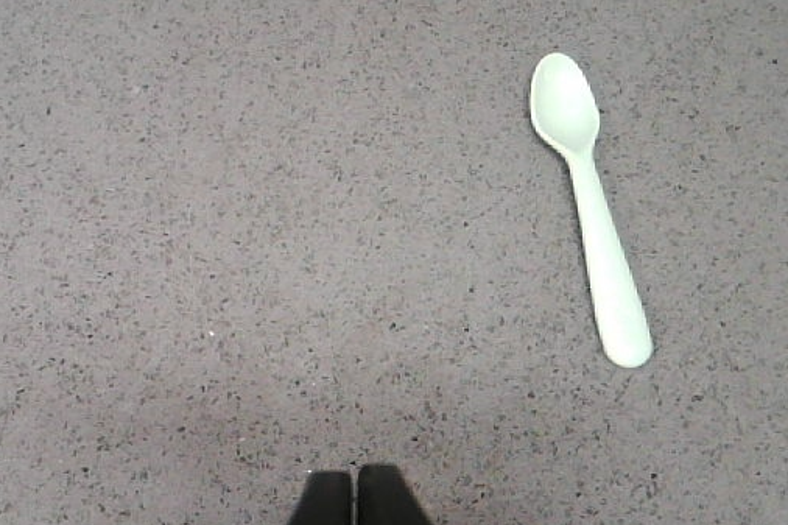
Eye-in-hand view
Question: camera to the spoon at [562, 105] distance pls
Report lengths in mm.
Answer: It's 373 mm away.

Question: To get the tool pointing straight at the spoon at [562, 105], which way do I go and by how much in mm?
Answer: Translate 106 mm to the right and 33 mm up.

